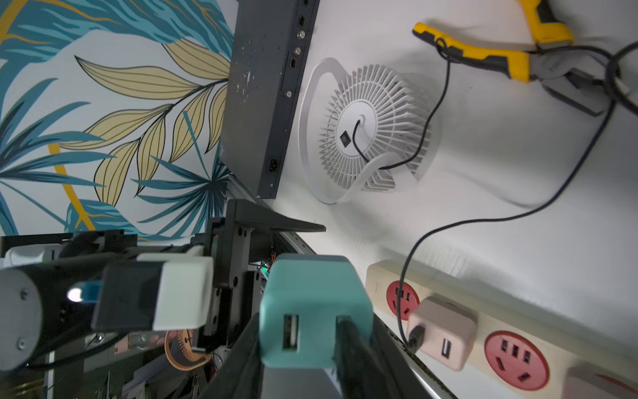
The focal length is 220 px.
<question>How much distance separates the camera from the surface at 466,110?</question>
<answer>219mm</answer>
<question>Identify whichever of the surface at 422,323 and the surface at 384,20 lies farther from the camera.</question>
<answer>The surface at 384,20</answer>
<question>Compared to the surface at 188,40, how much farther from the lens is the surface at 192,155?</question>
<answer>94mm</answer>
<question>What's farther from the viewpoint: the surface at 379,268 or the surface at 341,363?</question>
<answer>The surface at 379,268</answer>
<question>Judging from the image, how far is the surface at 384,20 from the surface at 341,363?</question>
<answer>353mm</answer>
